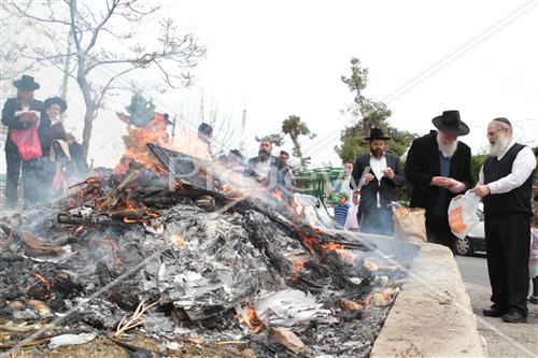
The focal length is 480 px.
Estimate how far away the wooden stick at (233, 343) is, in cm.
274.4
